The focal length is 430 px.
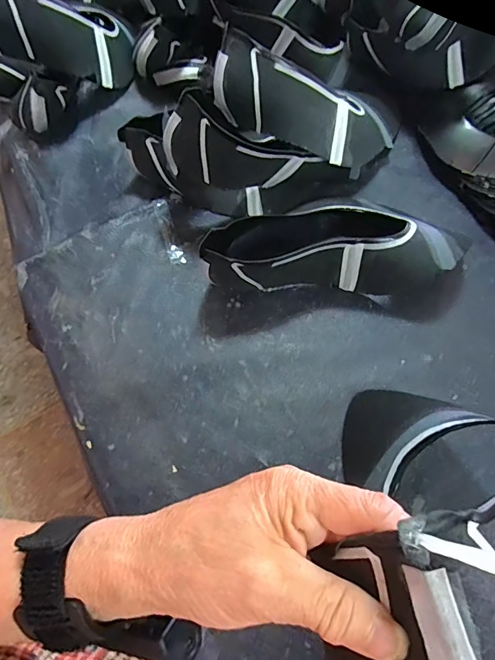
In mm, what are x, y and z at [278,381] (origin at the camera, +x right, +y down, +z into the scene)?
(28, 47, 395)

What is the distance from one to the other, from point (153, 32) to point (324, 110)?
244 mm

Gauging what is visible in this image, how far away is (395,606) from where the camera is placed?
160 mm

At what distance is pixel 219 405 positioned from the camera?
38.4 centimetres

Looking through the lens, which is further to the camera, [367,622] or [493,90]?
[493,90]

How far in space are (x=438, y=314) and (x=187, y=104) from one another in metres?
0.30

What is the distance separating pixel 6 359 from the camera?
122.7cm

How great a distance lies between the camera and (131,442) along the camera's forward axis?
371mm

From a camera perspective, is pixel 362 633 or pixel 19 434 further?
pixel 19 434

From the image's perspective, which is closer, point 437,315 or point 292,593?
point 292,593

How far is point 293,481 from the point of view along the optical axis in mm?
173

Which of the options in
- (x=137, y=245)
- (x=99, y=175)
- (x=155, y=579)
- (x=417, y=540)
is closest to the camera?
(x=417, y=540)

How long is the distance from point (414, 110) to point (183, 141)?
0.33 metres

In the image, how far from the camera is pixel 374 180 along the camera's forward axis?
0.51 m

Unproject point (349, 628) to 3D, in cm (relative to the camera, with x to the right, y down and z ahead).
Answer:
(3.7, 10.7, 15.6)

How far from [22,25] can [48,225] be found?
0.20 meters

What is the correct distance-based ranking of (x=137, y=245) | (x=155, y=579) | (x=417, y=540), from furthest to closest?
1. (x=137, y=245)
2. (x=155, y=579)
3. (x=417, y=540)

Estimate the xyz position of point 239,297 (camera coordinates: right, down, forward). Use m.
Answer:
(-0.008, -0.033, 0.435)

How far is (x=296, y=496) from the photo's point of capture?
169 millimetres

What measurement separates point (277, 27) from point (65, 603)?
62.3 cm

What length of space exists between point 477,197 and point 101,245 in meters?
0.41

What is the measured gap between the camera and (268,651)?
30.8cm

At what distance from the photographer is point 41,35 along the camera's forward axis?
18.38 inches
